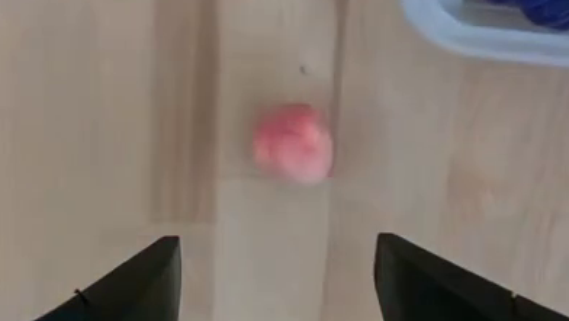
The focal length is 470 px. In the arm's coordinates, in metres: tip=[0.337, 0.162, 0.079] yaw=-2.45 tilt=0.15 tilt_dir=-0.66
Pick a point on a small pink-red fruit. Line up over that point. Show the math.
Small pink-red fruit: at (291, 144)
Where the gripper would land: (266, 178)
Gap right in the picture ≈ 0.007 m
Gap up in the picture ≈ 0.018 m
Picture right, in the arm's axes = (cos(yaw), sin(yaw)) = (cos(-2.45), sin(-2.45)) = (-0.770, -0.638)
Picture up, in the arm's axes = (-sin(yaw), cos(yaw)) = (0.638, -0.770)
Move = gap right · picture right + gap up · picture up = 0.007 · (-0.770, -0.638) + 0.018 · (0.638, -0.770) = (0.006, -0.018) m
New position = tip + move = (0.337, 0.162) + (0.006, -0.018) = (0.343, 0.144) m
Length of the move = √(0.006² + (-0.018)²) = 0.019 m
Lined up before the move (within 0.02 m)? 0.019 < 0.02, so yes
